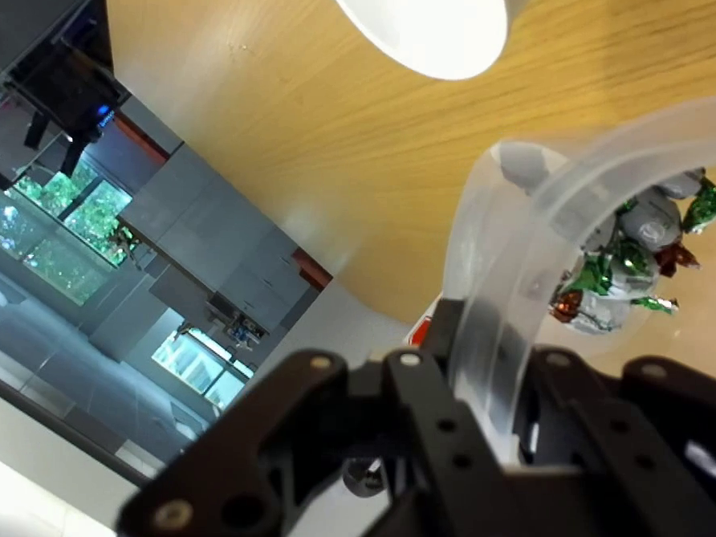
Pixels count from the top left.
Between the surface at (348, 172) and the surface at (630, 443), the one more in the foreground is the surface at (630, 443).
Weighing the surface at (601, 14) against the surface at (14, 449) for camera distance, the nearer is the surface at (601, 14).
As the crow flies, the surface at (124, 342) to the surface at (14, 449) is 2104 mm.
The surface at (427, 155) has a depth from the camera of 582 mm.
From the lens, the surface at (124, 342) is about 4273 mm away.
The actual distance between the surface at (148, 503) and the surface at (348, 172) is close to 729 mm.
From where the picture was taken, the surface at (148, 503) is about 85 mm away.
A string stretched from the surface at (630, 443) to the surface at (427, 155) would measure 509 mm.
